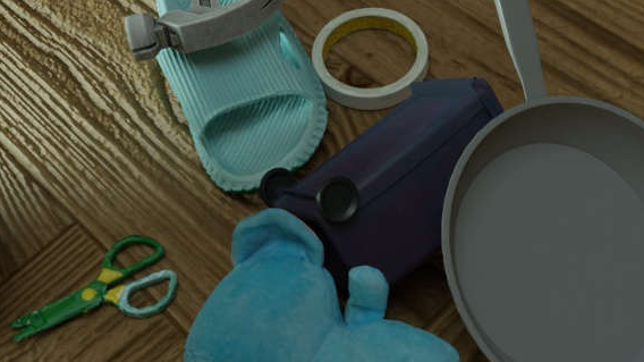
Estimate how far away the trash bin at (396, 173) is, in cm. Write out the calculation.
Endpoints: (273, 207), (486, 80)
True size ≈ 17.0 cm
Apparent size = √((486 - 273)² + (207 - 80)²) = 248 px
Focal length ≈ 1040 px
Distance = focal length · true size / apparent size = 1040 · 17.0 / 248 = 71.3 cm
